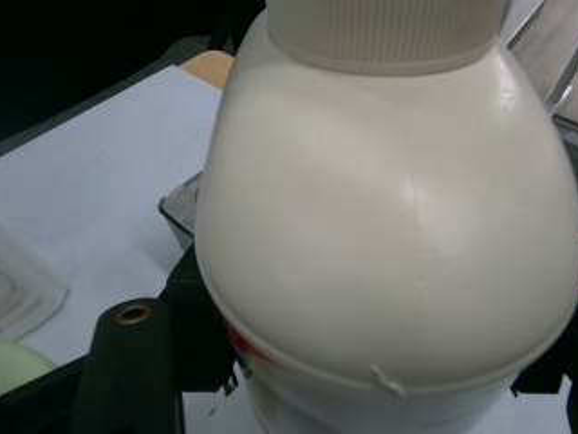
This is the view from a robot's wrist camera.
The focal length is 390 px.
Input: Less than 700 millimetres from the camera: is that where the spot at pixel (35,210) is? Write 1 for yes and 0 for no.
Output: 1
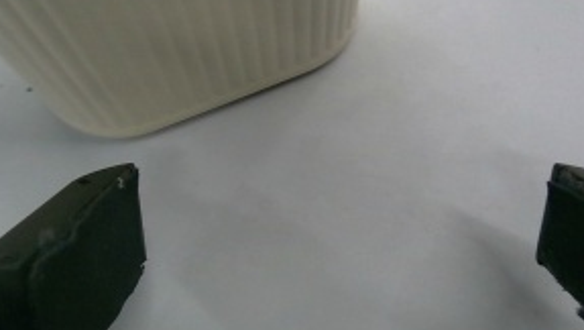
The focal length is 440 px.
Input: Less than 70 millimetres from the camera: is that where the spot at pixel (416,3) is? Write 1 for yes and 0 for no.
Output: 0
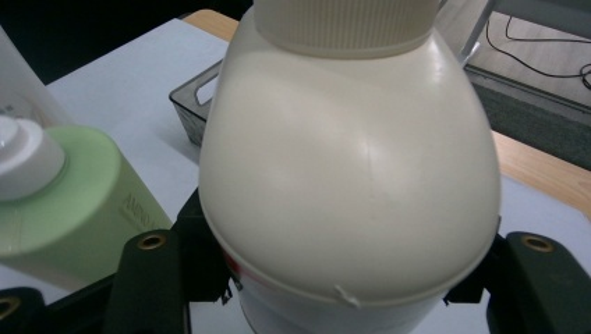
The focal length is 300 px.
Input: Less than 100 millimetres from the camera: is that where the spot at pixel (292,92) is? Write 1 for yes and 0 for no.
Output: 1
